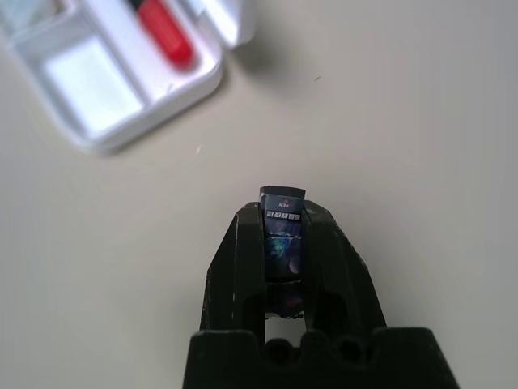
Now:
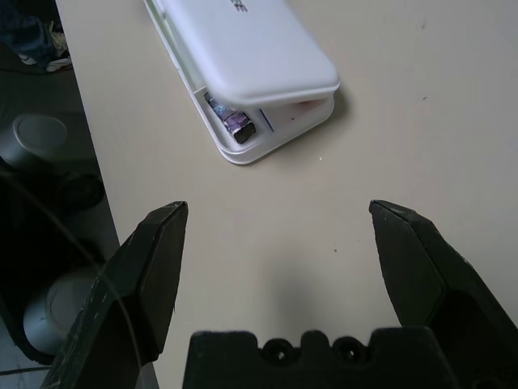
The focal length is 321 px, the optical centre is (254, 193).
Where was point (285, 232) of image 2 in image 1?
[165, 238]
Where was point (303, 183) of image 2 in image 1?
[185, 175]
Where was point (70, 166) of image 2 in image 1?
out of view
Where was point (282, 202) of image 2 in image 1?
[160, 200]
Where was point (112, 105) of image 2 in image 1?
out of view
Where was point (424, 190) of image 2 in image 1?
[320, 180]
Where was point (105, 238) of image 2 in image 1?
out of view
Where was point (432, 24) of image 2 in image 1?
out of view
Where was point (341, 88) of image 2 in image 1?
[228, 51]
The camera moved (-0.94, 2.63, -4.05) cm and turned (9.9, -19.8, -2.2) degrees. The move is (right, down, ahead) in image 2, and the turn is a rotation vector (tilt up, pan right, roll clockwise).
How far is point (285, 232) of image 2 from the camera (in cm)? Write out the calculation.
Match in image 1: (165, 238)
Lens distortion: small
Without the rotation = (165, 238) rotated by (-9.9, 19.8, 2.2) degrees = (274, 293)
Shift in y = 293 − 232 = 61 px
Pixels from centre = 293 − 193 = 100 px
Depth = (focal length × move down − pixels from centre × move ahead) ÷ shift = (321 × 2.63 − 100 × (-4.05)) ÷ 61 = (844.23 − (-405)) ÷ 61 = 1249.23 ÷ 61 = 20.5 cm
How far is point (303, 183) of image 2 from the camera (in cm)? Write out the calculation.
Match in image 1: (185, 175)
Lens distortion: small
Without the rotation = (185, 175) rotated by (-9.9, 19.8, 2.2) degrees = (297, 231)
Shift in y = 231 − 183 = 48 px
Pixels from centre = 231 − 193 = 38 px
Depth = (focal length × move down − pixels from centre × move ahead) ÷ shift = (321 × 2.63 − 38 × (-4.05)) ÷ 48 = (844.23 − (-153.9)) ÷ 48 = 998.13 ÷ 48 = 20.8 cm
